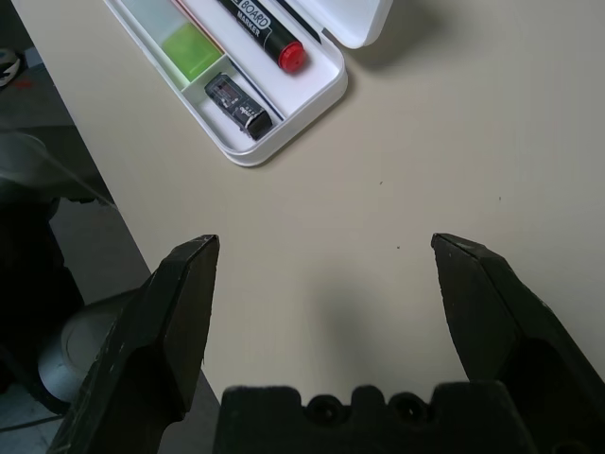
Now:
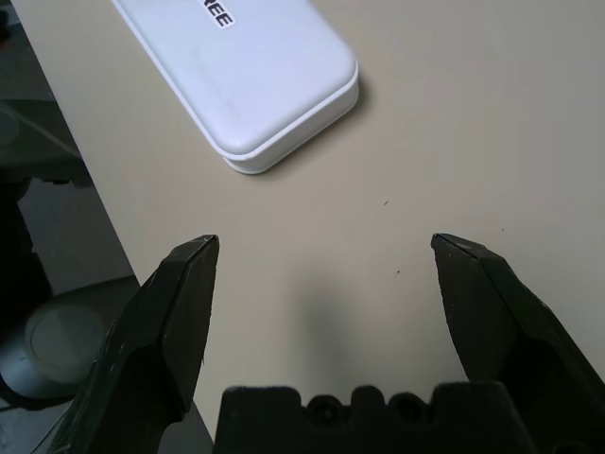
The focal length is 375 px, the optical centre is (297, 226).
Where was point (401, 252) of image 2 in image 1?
[402, 228]
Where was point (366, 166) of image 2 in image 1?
[362, 149]
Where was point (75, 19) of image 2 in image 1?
[83, 41]
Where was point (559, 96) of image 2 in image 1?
[551, 59]
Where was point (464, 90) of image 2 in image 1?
[454, 65]
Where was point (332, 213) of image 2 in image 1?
[331, 196]
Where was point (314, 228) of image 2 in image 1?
[315, 212]
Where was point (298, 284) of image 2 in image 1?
[303, 267]
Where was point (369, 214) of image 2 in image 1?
[367, 194]
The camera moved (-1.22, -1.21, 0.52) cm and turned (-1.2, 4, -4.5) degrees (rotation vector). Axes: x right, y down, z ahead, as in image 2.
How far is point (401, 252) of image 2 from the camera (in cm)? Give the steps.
Same point in image 1: (402, 228)
Lens distortion: small
With the camera's turn undone = (402, 228) rotated by (1.2, -4, 4.5) degrees = (374, 227)
Parallax in x = 374 - 401 = -27 px
Pixels from centre = 374 - 297 = 77 px
Depth = (focal length × move right - pixels from centre × move ahead) / parallax = (375 × (-1.22) - 77 × 0.52) / (-27) = (-457.5 - 40.04) / (-27) = -497.54 / (-27) = 18.4 cm
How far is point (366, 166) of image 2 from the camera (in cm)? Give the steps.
Same point in image 1: (362, 149)
Lens distortion: small
With the camera's turn undone = (362, 149) rotated by (1.2, -4, 4.5) degrees = (342, 146)
Parallax in x = 342 - 366 = -24 px
Pixels from centre = 342 - 297 = 45 px
Depth = (focal length × move right - pixels from centre × move ahead) / parallax = (375 × (-1.22) - 45 × 0.52) / (-24) = (-457.5 - 23.4) / (-24) = -480.9 / (-24) = 20.0 cm
